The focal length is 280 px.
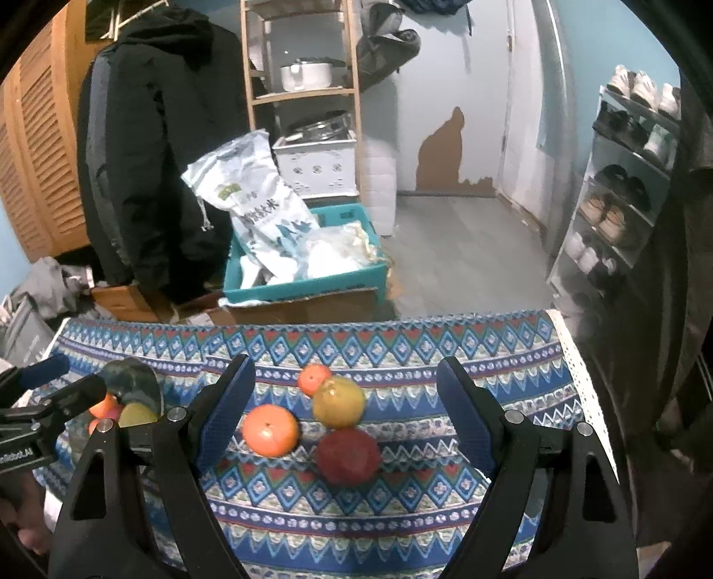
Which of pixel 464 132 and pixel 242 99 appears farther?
pixel 464 132

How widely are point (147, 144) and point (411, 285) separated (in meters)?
0.97

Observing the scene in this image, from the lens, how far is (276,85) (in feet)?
2.52

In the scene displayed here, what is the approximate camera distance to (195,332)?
0.42 metres

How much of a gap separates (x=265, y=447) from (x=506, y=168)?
1.87 metres

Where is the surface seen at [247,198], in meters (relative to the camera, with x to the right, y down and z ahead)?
(-0.214, -0.197, 0.556)

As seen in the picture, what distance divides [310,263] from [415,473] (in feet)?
1.48

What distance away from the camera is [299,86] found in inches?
23.30

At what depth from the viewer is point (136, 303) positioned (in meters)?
0.81

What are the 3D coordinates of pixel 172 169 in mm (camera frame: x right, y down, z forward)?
(-404, -278, 510)

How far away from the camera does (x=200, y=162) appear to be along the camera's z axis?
463 millimetres

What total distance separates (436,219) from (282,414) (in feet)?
4.39

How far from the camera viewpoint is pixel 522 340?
1.213 feet

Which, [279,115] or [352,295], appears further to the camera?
[279,115]

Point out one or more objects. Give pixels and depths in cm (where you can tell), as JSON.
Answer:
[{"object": "patterned cloth", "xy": [401, 512], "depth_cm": 23.2}, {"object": "small orange", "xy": [314, 379]}, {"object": "dark red fruit", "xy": [348, 457], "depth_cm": 24.5}, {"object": "yellow-green mango", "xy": [339, 401], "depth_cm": 27.8}]

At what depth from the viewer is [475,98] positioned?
3.819 feet

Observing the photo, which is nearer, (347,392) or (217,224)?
(347,392)

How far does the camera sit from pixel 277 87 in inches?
30.46
